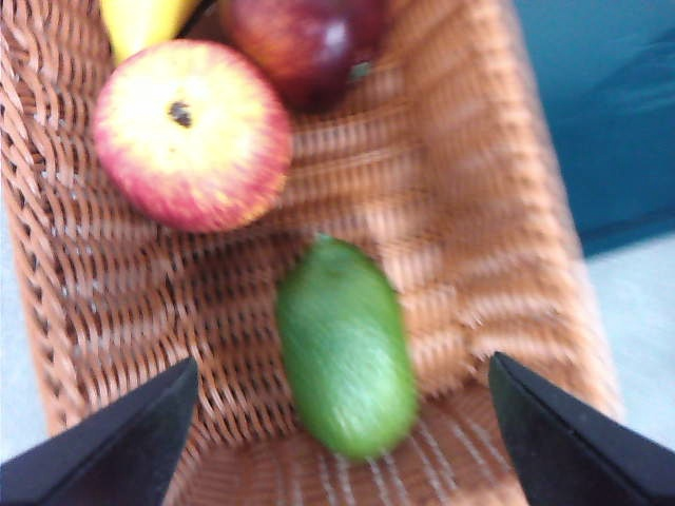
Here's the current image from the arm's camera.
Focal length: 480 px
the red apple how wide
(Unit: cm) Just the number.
6.3
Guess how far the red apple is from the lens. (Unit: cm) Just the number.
15.9
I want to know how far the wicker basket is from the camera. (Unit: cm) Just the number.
20.2
